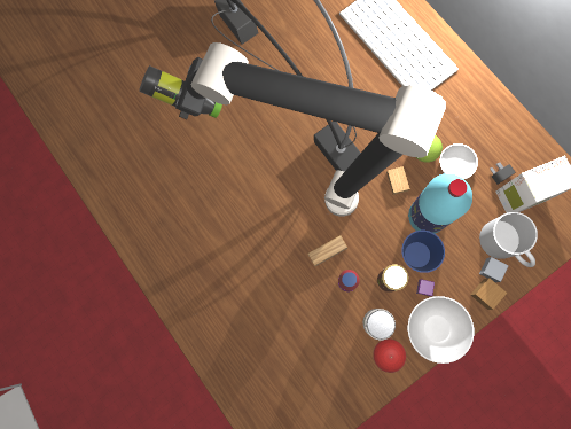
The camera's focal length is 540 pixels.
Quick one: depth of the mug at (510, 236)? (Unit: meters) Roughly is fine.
1.2
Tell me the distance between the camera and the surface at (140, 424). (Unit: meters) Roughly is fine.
1.9
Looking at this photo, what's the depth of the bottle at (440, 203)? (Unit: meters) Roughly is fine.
1.0
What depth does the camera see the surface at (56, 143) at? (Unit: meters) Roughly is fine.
1.4
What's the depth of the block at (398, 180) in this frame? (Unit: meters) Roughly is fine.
1.2
